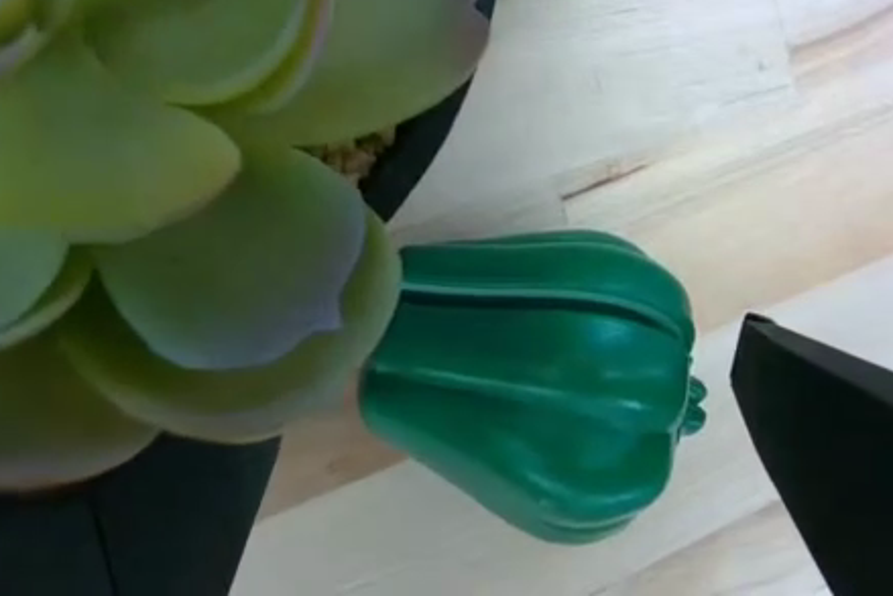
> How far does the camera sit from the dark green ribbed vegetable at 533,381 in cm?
9.7 centimeters.
